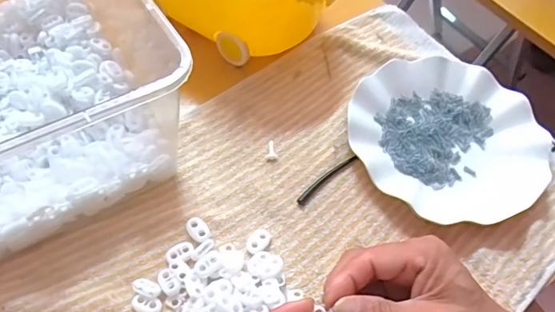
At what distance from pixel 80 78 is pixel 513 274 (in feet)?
1.339

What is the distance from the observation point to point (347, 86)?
47.0 centimetres

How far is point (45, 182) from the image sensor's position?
0.361 meters

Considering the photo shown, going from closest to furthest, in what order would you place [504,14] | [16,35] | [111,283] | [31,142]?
[111,283] → [31,142] → [16,35] → [504,14]

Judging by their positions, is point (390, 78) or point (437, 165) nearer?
point (437, 165)

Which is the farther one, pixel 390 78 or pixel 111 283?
pixel 390 78

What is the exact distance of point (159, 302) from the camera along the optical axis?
333 millimetres

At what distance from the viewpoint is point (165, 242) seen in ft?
1.203

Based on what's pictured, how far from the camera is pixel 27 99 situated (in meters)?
0.401

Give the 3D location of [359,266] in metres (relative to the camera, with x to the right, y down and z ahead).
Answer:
(0.053, 0.071, 0.289)

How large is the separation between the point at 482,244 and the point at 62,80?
394 millimetres

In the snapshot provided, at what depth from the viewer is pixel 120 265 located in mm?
355

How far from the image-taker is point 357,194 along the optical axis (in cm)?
39.9

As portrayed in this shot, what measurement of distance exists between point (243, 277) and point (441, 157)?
0.217 metres

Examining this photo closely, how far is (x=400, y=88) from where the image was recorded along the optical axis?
45.8 centimetres

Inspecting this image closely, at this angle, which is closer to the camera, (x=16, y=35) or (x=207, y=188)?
(x=207, y=188)

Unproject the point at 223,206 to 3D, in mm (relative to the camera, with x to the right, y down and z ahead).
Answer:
(-47, 44, 385)

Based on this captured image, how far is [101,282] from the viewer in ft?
1.129

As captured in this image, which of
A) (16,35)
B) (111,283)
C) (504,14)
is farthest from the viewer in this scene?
(504,14)

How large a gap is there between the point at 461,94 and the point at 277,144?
0.199 metres

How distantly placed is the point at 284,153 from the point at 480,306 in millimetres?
211

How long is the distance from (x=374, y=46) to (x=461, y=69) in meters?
0.095

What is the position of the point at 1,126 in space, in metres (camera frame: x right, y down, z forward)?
(-0.245, -0.026, 0.395)
